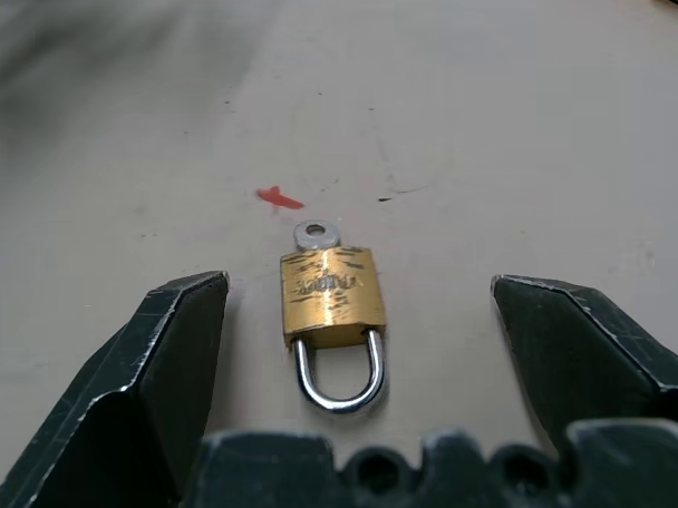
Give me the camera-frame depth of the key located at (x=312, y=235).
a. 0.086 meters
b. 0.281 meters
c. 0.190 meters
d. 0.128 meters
d
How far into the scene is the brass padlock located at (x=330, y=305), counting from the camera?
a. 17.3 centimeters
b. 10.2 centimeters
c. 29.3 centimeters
b
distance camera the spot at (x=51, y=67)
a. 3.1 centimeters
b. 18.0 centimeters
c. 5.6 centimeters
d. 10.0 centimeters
b
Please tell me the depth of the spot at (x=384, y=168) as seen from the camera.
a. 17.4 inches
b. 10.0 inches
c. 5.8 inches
c
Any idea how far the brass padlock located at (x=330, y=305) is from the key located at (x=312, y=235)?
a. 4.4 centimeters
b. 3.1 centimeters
b
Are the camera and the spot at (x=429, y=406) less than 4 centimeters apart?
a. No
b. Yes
a
